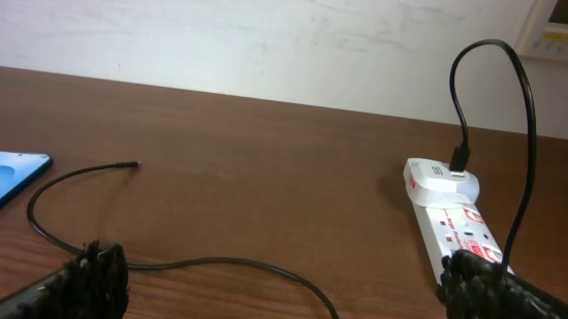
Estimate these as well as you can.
Q1. Side of the phone with respect to the end effector: left or right?
A1. left

Q2. would 4 in of forward travel leave the gripper short of the phone
A2. yes

